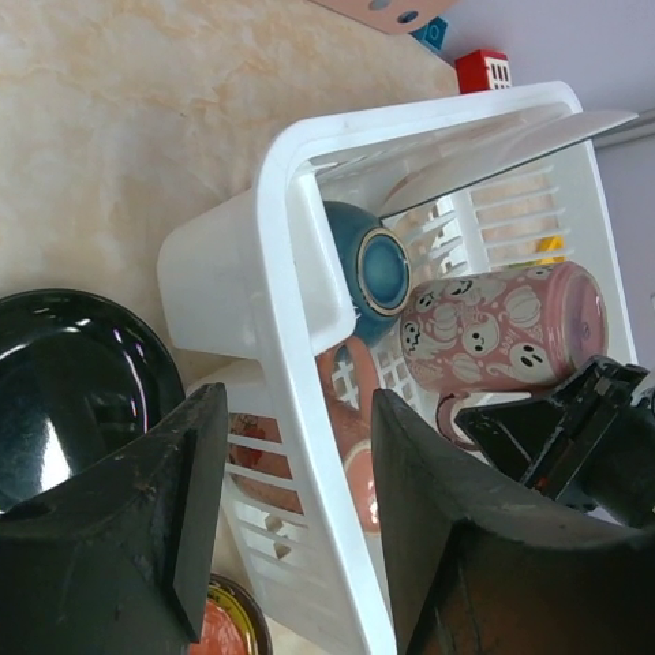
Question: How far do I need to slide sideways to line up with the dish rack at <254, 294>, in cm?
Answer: left 1.8 centimeters

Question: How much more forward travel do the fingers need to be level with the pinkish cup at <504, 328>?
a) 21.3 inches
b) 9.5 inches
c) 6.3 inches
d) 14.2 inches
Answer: c) 6.3 inches

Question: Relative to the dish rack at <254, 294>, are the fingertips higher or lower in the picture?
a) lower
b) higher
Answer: a) lower

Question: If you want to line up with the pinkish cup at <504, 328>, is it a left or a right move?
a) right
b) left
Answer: a) right

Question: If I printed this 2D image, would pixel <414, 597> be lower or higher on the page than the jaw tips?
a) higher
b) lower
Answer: b) lower

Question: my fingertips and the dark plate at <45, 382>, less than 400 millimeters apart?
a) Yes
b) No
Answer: a) Yes

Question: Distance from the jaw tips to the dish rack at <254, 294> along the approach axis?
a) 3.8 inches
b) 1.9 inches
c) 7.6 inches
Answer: a) 3.8 inches

